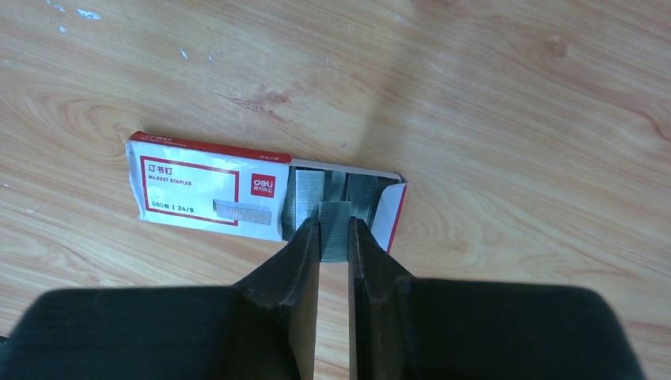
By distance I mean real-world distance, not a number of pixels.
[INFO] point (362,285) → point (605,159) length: 0.13 meters
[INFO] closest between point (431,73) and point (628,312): point (431,73)
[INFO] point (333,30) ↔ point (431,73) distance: 0.04 meters
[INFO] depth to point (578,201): 0.15 meters
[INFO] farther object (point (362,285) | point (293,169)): point (293,169)
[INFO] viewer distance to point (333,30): 0.13 meters
